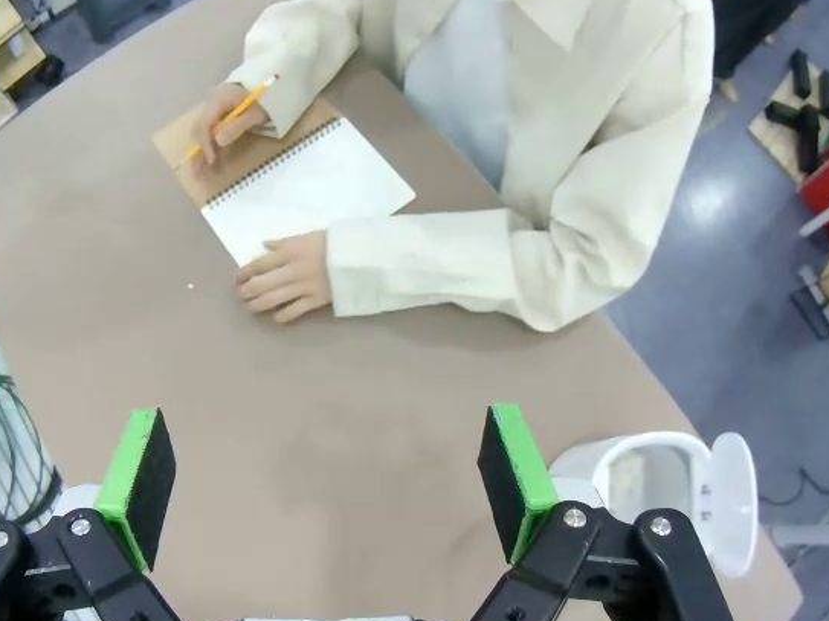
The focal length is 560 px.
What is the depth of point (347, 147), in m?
0.65
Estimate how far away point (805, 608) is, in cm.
119.1
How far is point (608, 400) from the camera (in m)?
0.56
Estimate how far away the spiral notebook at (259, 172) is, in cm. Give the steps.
Real size ~ 21.9 cm
Edges: (190, 196), (364, 137)
Size in pixels = sqrt((364 - 190)**2 + (196 - 137)**2) = 184 px
Depth = focal length * real size / size in pixels = 560 * 21.9 / 184 = 66.7 cm
